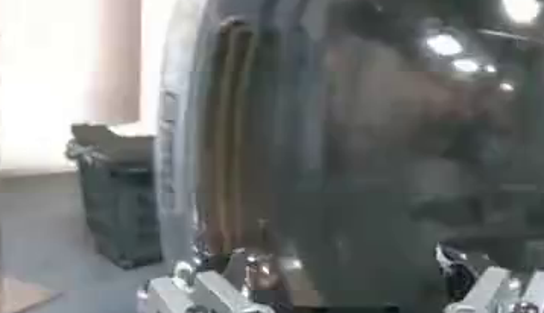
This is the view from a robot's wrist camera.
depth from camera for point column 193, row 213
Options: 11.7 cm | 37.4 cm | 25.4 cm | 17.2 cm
37.4 cm
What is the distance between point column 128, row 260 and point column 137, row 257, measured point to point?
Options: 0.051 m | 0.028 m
0.028 m
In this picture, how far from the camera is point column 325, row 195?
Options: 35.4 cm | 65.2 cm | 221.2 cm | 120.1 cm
35.4 cm
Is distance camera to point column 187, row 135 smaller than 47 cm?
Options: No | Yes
Yes
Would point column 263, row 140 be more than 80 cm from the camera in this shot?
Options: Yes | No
No
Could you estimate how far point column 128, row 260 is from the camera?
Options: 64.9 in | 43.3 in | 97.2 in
64.9 in
